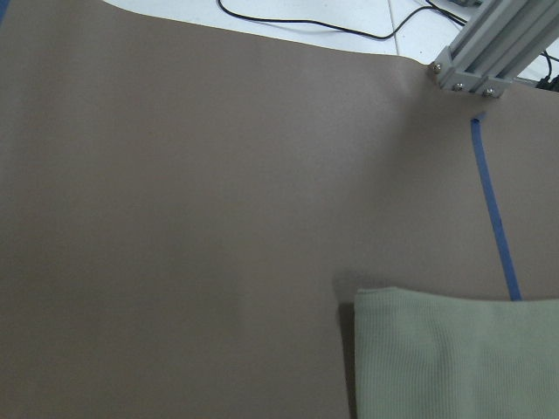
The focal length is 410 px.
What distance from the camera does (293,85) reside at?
342mm

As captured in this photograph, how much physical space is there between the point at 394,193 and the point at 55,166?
0.798 ft

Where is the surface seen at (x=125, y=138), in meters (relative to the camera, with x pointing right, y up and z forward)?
(-0.109, 0.052, 0.285)

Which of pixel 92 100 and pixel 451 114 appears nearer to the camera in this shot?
pixel 92 100

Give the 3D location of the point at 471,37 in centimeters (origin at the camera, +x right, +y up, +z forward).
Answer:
(16.1, 14.8, 34.2)

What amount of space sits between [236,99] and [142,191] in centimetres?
10.7

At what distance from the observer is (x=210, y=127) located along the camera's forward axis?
306mm

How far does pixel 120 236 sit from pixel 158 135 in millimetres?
80

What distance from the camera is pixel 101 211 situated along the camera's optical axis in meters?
0.260

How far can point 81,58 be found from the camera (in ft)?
0.998

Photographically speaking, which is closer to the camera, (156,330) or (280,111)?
(156,330)

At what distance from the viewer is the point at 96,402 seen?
21.6cm

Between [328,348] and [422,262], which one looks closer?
[328,348]

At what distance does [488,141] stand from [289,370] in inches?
10.73

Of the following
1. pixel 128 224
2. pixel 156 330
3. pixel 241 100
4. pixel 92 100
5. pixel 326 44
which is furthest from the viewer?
pixel 326 44

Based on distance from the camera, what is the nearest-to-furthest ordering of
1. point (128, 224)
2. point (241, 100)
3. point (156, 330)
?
point (156, 330), point (128, 224), point (241, 100)

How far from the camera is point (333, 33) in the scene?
0.543 metres

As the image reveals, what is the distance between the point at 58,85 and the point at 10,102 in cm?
3.3

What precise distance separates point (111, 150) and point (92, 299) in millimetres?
103

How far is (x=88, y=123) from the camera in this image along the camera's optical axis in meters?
0.284

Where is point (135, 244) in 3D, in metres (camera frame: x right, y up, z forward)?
(-0.091, -0.021, 0.256)

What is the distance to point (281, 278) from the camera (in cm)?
26.9

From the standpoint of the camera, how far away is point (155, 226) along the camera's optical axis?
264 mm
